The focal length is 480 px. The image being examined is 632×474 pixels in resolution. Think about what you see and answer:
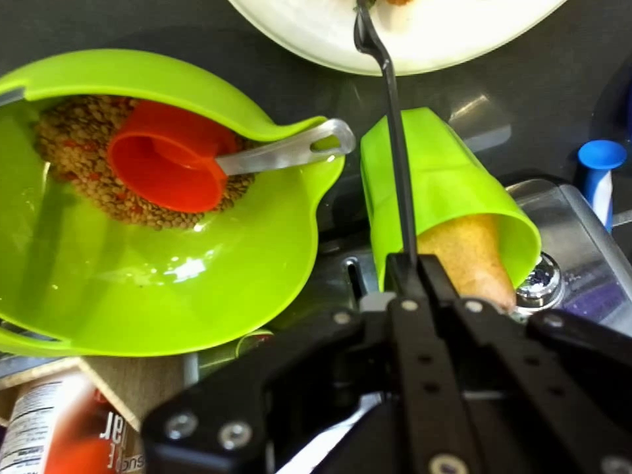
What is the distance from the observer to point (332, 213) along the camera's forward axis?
1.185ft

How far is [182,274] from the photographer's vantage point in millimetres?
316

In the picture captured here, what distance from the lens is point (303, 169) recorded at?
0.782 ft

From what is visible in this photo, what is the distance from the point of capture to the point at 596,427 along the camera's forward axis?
0.247 ft

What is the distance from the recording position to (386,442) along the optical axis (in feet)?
0.273

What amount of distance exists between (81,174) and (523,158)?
0.975ft

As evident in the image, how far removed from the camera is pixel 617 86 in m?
0.312

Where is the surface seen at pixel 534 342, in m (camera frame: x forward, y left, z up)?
(0.105, -0.048, -0.023)

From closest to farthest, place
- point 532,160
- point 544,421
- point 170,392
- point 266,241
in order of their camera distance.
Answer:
point 544,421 < point 266,241 < point 532,160 < point 170,392

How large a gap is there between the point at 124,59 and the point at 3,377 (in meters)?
0.238

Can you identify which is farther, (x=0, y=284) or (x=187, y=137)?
(x=0, y=284)

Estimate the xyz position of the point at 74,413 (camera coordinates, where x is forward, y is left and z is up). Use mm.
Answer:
(319, 157, -115)

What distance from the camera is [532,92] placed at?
308 mm

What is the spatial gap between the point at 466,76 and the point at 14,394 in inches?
14.38

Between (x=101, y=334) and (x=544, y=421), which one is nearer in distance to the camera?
(x=544, y=421)

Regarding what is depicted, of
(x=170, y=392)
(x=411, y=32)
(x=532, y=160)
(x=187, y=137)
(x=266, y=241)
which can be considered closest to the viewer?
(x=187, y=137)

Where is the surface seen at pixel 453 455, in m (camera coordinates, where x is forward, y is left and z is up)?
(0.070, -0.020, -0.032)

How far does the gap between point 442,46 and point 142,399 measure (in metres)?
0.307

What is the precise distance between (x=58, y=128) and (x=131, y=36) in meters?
0.064

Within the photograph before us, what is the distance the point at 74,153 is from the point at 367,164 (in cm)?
17.1

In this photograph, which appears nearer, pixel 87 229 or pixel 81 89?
pixel 81 89

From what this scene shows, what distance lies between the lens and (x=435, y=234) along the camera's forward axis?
0.235 meters

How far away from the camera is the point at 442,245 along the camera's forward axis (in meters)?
0.233
